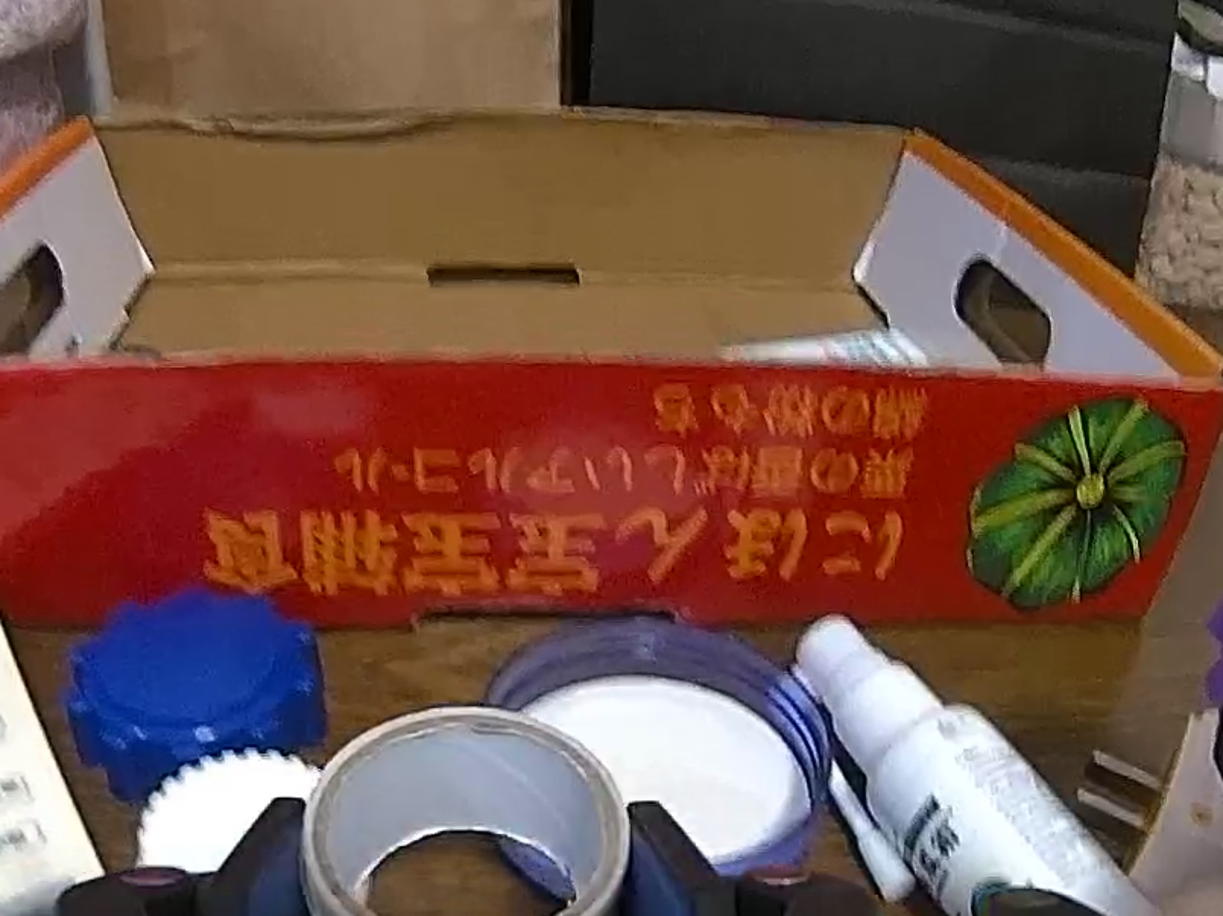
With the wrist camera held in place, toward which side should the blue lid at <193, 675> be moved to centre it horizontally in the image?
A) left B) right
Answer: B
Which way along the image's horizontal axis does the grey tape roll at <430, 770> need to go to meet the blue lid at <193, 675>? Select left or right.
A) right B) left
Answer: B
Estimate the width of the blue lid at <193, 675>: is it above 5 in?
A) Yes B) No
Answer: B
